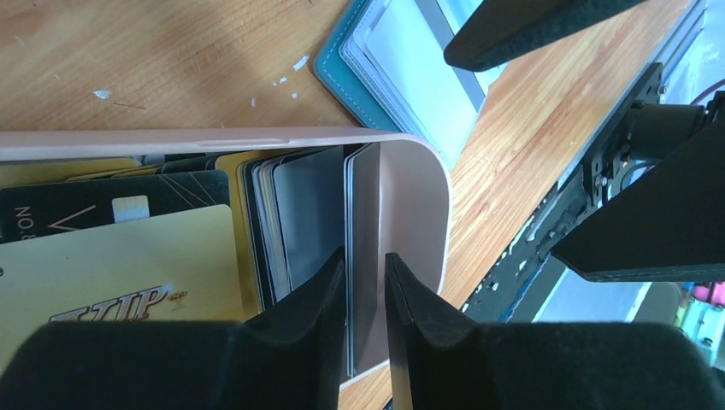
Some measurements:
(1) Determine whether the small white scrap at (102, 93) is positioned to the right of the gripper in the frame.
Solution: no
(2) Determine whether the wallet at (409, 94) is positioned to the right of the gripper in the frame.
Solution: yes
(3) Find the depth of the wallet at (409, 94).
Solution: 17.2 centimetres
(4) Project the fingertip-to-small white scrap at (102, 93) vector onto the approach axis: how long is it?
Solution: 1.4 centimetres
